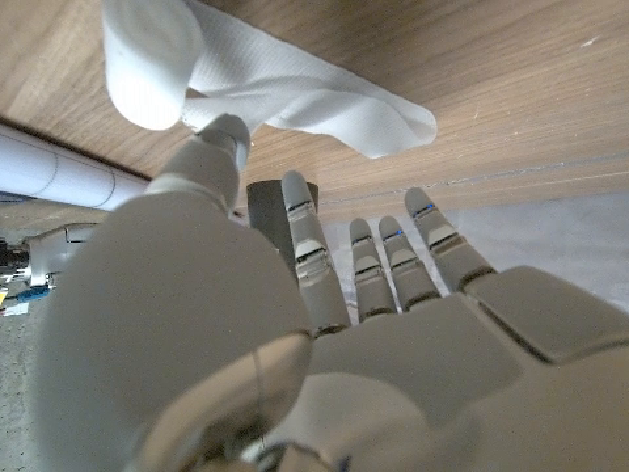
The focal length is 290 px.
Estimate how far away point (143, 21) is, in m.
0.09
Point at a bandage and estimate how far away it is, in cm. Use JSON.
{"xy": [236, 85], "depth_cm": 13.5}
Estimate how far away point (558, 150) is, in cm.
25.8
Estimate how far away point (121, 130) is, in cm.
18.6
